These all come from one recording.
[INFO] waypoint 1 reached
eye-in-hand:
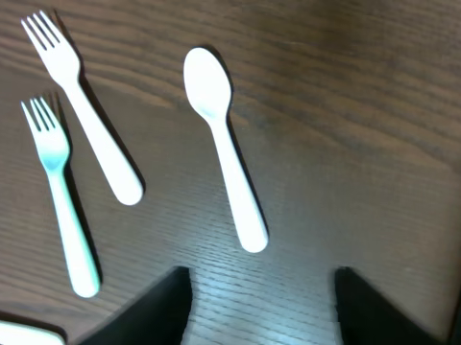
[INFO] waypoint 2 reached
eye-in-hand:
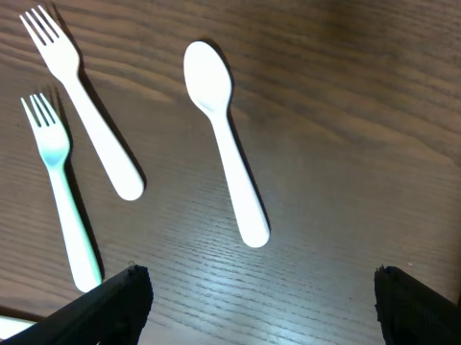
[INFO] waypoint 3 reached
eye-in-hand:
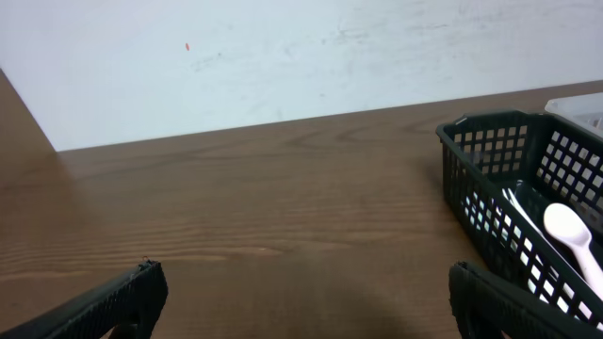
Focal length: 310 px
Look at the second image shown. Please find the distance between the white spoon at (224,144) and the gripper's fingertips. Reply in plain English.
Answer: The white spoon at (224,144) is 6.2 inches away.
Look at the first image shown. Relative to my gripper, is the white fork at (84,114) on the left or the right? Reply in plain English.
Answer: Going by the photo, left.
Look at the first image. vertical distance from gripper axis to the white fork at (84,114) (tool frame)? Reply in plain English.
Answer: 0.3 inches up in the wrist view.
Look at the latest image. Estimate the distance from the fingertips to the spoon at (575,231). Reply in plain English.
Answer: Estimated at 12.3 inches.
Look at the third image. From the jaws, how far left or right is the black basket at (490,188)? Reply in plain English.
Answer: 5.6 inches to the right, more or less.
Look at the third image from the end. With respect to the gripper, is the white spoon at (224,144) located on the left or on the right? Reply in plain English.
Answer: From what I can see, left.
